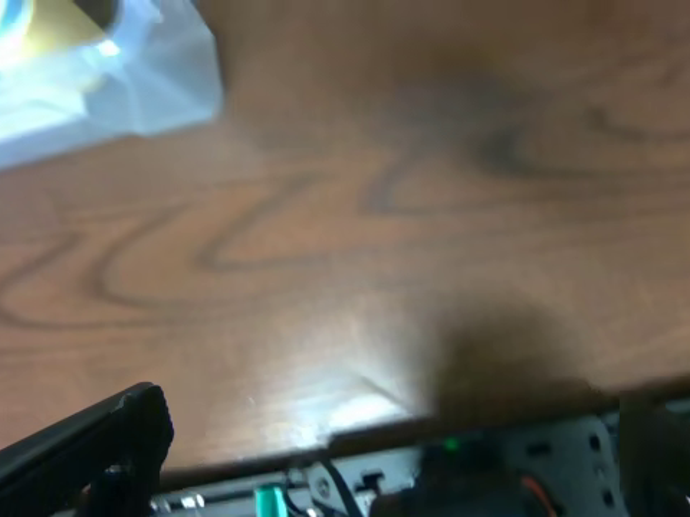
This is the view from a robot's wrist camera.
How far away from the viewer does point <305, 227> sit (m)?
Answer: Looks like 0.357 metres.
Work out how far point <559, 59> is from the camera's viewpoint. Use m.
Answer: Point <559, 59> sits about 0.322 metres away.
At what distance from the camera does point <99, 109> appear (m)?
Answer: It's about 0.325 metres away.
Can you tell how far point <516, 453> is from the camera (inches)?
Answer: Its depth is about 11.4 inches.
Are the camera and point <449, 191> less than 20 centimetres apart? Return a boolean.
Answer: False
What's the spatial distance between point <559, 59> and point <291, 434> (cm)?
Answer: Somewhere around 33.9 centimetres.
